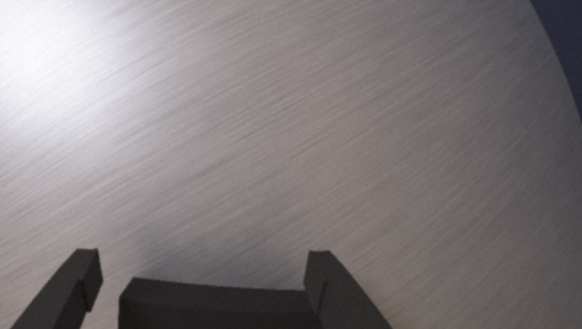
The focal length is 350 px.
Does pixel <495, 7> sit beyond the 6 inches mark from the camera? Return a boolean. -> true
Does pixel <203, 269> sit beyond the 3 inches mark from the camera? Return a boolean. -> true
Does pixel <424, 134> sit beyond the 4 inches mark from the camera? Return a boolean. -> true
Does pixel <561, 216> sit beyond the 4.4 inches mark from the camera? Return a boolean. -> true
